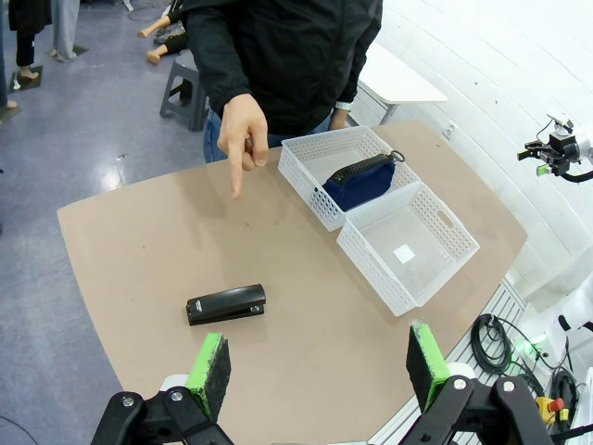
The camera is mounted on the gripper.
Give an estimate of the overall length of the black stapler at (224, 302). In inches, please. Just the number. 4.6
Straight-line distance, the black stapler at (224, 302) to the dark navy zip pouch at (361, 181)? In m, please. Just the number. 0.399
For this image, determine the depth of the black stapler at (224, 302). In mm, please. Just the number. 465
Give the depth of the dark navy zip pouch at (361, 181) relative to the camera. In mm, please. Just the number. 701
